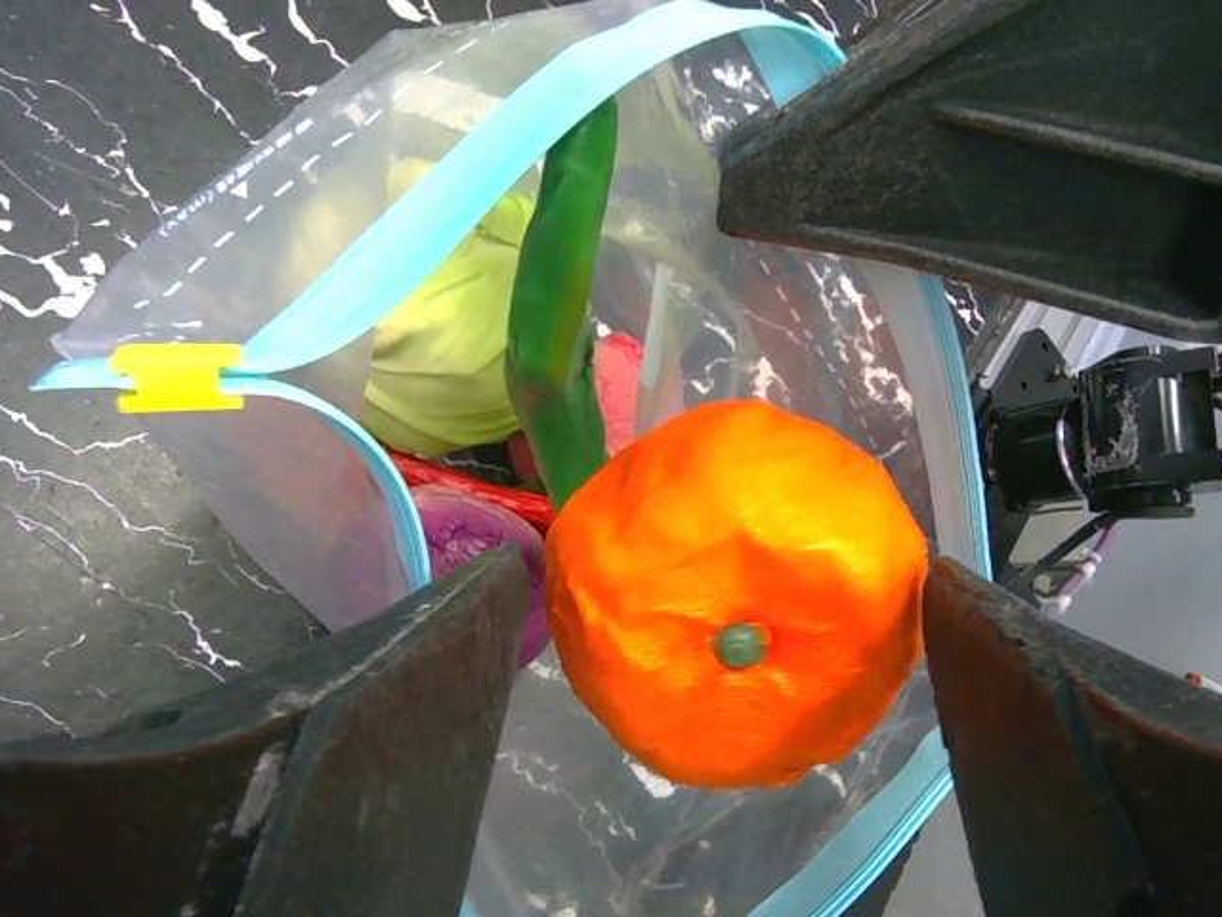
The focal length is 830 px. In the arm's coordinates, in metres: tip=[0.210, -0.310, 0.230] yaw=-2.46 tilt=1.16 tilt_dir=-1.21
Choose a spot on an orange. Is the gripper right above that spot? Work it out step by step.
Orange: pixel (736, 545)
Spot straight below the gripper: (718, 570)
Gap right in the picture: about -0.012 m (measured parallel to the ground, though from here the point appears right of the landing spot)
Gap up in the picture: about 0.002 m
Picture right, in the arm's axes = (cos(yaw), sin(yaw)) = (cos(-2.46), sin(-2.46)) = (-0.777, -0.630)
Picture up, in the arm's axes = (-sin(yaw), cos(yaw)) = (0.630, -0.777)
Move = gap right * picture right + gap up * picture up = -0.012 * (-0.777, -0.630) + 0.002 * (0.630, -0.777) = (0.011, 0.006) m
Target = tip + move = (0.210, -0.310) + (0.011, 0.006) = (0.221, -0.304) m
Length of the move = sqrt(0.011^2 + 0.006^2) = 0.013 m
Lined up (within 0.02 m)? 0.013 < 0.02, so yes
